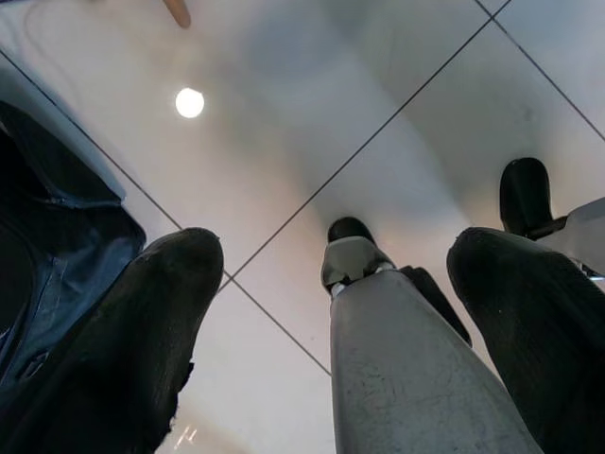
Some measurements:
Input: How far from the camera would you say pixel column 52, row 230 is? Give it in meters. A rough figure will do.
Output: 0.46 m
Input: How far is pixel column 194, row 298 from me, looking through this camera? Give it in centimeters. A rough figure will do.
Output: 8 cm
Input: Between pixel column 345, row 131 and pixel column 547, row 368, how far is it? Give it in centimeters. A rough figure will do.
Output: 57 cm
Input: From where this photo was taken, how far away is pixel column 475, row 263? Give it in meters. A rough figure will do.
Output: 0.09 m
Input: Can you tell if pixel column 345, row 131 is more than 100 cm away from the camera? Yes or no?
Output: No
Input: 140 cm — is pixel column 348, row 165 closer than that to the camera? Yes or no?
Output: Yes
